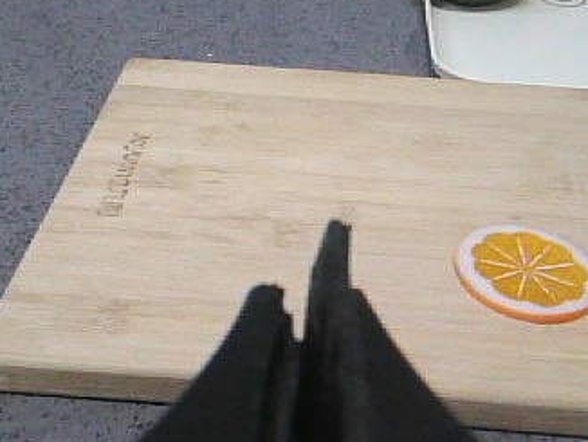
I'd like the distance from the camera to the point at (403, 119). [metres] around 0.461m
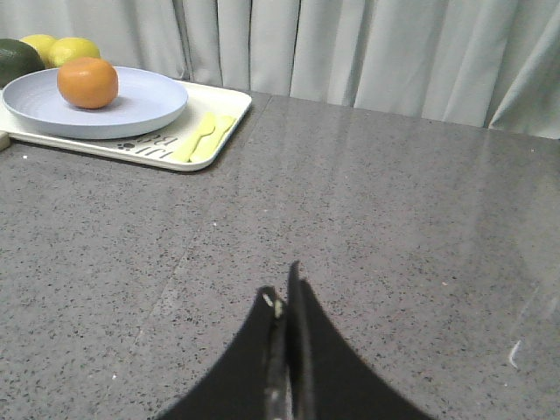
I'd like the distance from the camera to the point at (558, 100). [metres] around 0.694m
